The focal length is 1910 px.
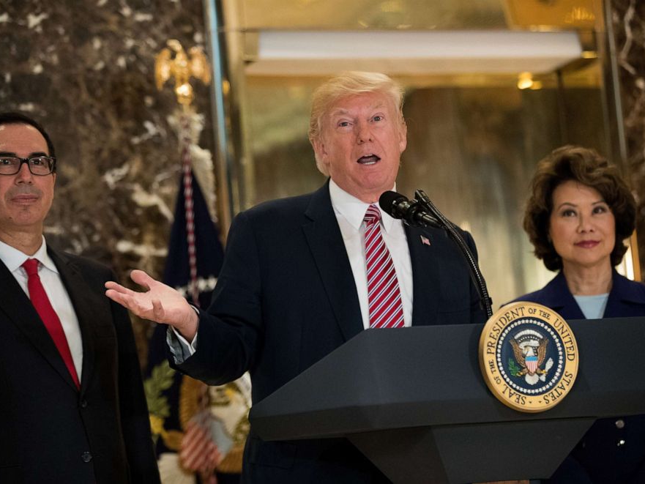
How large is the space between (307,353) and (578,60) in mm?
6707

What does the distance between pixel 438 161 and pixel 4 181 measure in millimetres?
5385

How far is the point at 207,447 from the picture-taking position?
336 inches

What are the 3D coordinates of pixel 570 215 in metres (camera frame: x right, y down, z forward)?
(0.92, -0.10, 7.08)

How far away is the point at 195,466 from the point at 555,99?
154 inches

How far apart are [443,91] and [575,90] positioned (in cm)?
80

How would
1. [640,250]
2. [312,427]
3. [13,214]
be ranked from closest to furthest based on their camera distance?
[312,427] < [13,214] < [640,250]

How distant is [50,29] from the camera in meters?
9.48

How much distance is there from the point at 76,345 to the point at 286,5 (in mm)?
4769

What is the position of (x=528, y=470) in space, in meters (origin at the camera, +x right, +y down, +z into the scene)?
(0.40, 0.45, 3.75)

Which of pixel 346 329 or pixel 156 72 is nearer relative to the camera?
pixel 346 329

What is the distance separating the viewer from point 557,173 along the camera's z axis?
284 inches

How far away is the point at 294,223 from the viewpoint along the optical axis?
5066 millimetres

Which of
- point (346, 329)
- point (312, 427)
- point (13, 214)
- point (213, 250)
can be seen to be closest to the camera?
point (312, 427)

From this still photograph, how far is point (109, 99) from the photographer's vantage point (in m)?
9.54

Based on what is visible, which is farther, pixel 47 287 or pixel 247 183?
pixel 247 183

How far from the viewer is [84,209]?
933 centimetres

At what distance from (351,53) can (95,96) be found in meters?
1.59

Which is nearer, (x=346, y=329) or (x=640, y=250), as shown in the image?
(x=346, y=329)

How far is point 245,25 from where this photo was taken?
1001 centimetres

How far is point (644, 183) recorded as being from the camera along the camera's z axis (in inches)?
433

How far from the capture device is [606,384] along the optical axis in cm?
370

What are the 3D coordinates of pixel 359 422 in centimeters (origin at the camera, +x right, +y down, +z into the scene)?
(6, 32, 335)
